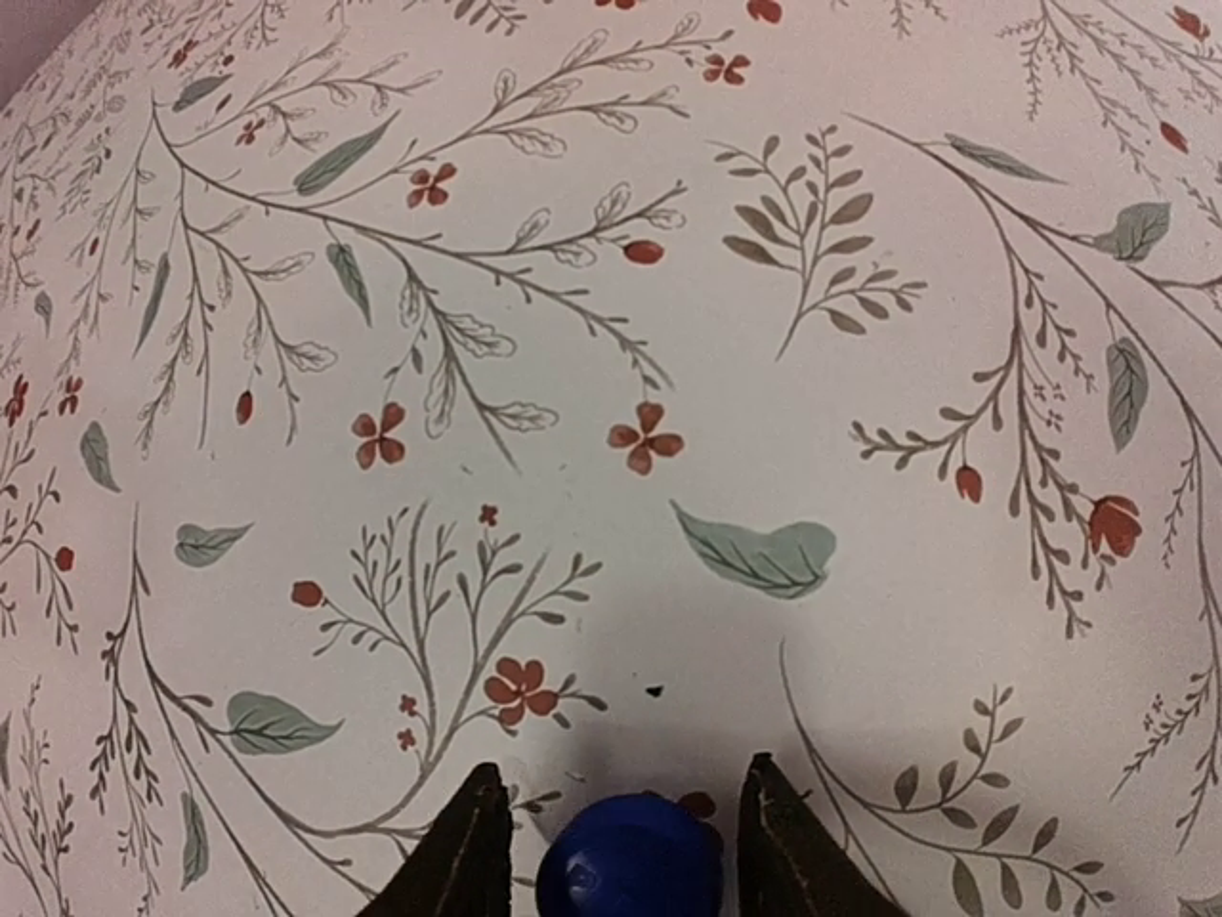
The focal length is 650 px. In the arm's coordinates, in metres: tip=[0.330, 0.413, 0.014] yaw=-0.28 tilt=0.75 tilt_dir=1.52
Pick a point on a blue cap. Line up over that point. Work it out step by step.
Blue cap: at (634, 858)
Where the gripper would land: (625, 784)
Error right in the image ≈ 0.003 m
Error up in the image ≈ -0.011 m
Image right, in the arm's axes = (cos(yaw), sin(yaw)) = (cos(-0.28), sin(-0.28)) = (0.961, -0.276)
Image up, in the arm's axes = (-sin(yaw), cos(yaw)) = (0.276, 0.961)
Move = error right × image right + error up × image up = 0.003 × (0.961, -0.276) + (-0.011) × (0.276, 0.961) = (0.000, -0.011) m
Goal = tip + move = (0.330, 0.413) + (0.000, -0.011) = (0.330, 0.402) m
Length of the move = √(0.000² + (-0.011)²) = 0.011 m
Lined up already (within 0.02 m)? 0.011 < 0.02, so yes
